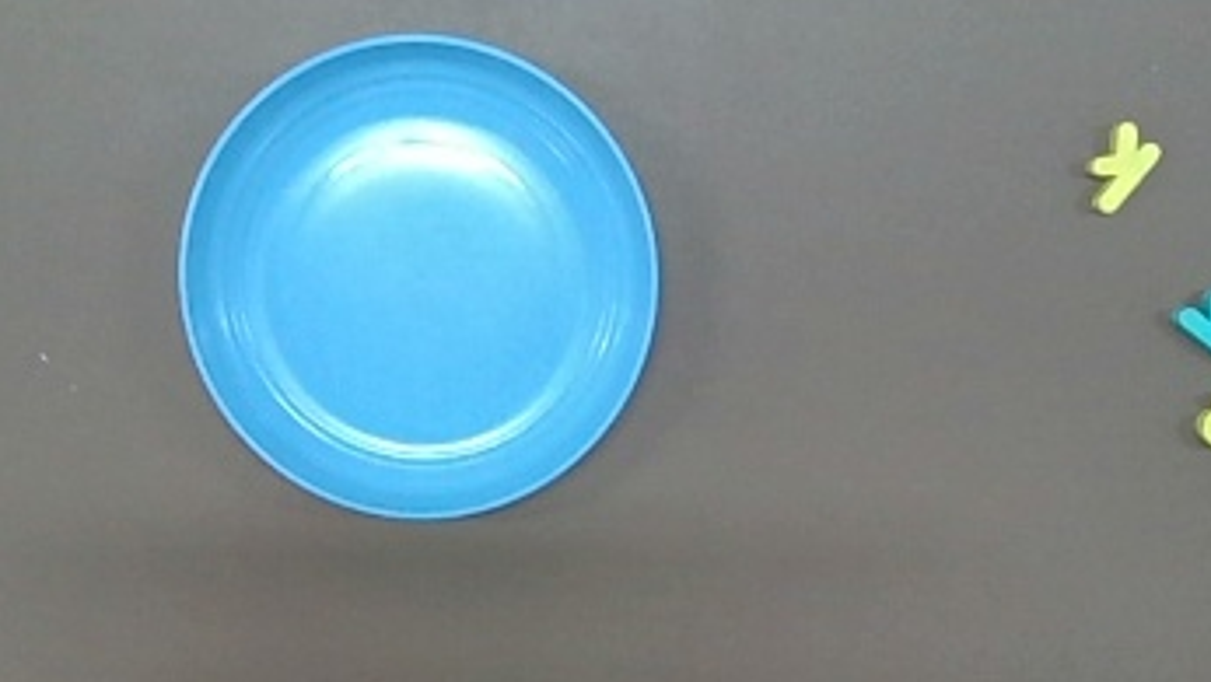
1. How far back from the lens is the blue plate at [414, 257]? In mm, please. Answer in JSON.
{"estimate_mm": 573}
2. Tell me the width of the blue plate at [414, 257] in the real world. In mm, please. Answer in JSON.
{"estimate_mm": 195}
